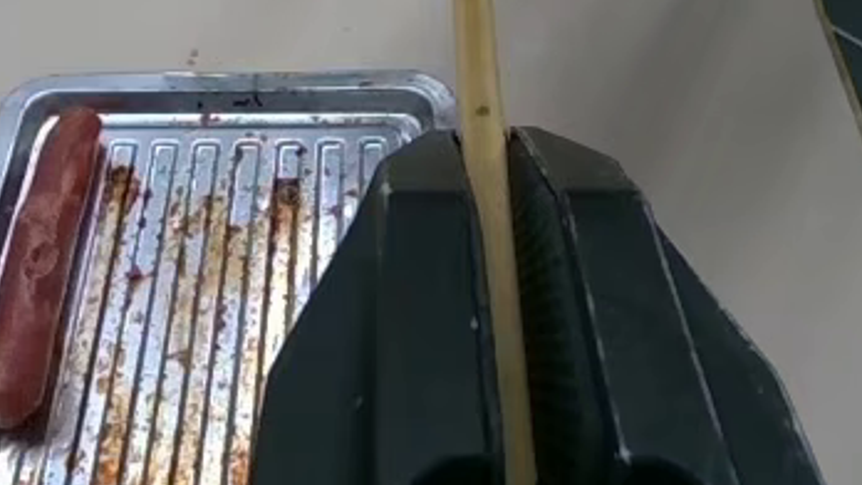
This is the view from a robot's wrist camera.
**How much is the width of the sausage at (33, 283)? Reply in plain English.**
A grasp on the sausage at (33, 283) requires a jaw opening of about 1.8 centimetres.

**How much distance separates the camera from the sausage at (33, 283)? Reply in plain English.**
Relative to the camera, the sausage at (33, 283) sits at a depth of 24.7 centimetres.

